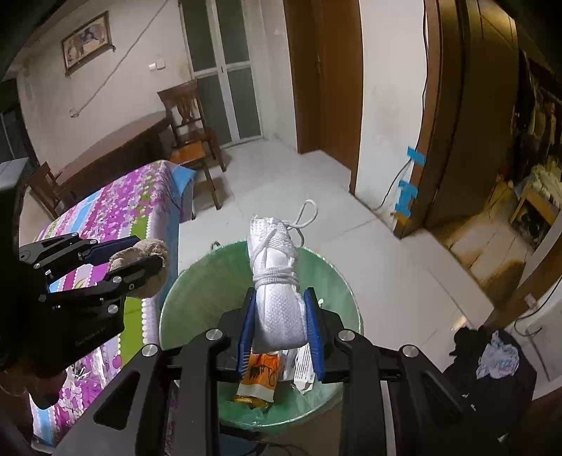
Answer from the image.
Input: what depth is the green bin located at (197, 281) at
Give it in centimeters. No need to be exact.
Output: ~29 cm.
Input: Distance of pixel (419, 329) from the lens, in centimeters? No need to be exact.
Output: ~82 cm.
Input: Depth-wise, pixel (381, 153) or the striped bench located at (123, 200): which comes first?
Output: The striped bench located at (123, 200).
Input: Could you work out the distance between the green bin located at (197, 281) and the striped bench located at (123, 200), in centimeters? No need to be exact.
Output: ~37 cm.
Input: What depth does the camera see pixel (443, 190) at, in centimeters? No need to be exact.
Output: ~103 cm.
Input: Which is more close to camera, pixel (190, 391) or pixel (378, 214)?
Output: Pixel (190, 391).
